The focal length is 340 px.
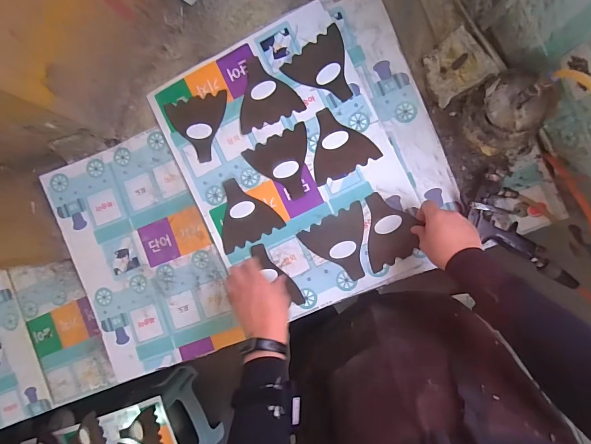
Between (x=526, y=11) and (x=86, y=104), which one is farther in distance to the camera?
(x=86, y=104)

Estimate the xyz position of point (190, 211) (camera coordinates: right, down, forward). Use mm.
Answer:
(-206, -20, 664)

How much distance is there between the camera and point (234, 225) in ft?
2.121

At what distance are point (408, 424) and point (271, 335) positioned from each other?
0.687 ft

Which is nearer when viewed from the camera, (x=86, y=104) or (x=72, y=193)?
(x=86, y=104)

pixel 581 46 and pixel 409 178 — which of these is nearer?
pixel 581 46

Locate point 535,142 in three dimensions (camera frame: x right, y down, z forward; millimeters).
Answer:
(403, -134, 568)

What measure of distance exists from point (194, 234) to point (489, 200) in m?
0.539

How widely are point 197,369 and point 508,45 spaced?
1.437 metres

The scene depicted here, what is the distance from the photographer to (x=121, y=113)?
65.7cm

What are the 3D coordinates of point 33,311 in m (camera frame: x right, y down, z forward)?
(-0.571, 0.195, 0.736)

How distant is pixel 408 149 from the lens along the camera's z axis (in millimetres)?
603

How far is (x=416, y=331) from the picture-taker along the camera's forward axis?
52.2cm

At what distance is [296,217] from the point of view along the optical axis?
63.1 cm

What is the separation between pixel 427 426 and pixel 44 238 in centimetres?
78.4

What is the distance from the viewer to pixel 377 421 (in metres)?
0.372

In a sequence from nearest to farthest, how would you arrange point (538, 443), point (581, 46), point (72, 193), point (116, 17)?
point (538, 443), point (581, 46), point (116, 17), point (72, 193)

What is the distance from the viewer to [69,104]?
0.576 m

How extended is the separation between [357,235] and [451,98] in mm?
284

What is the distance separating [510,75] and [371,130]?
21.8cm

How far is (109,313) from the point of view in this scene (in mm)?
696

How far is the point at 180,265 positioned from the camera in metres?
0.674

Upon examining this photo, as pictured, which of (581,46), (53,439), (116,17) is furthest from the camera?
(53,439)
